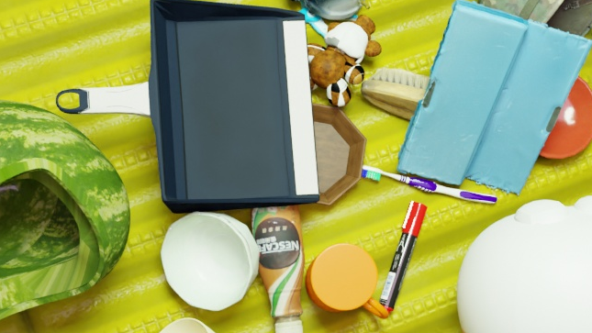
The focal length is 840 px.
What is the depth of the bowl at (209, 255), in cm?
99.1
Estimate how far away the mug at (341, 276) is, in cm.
100.8
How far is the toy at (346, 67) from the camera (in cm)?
104.5
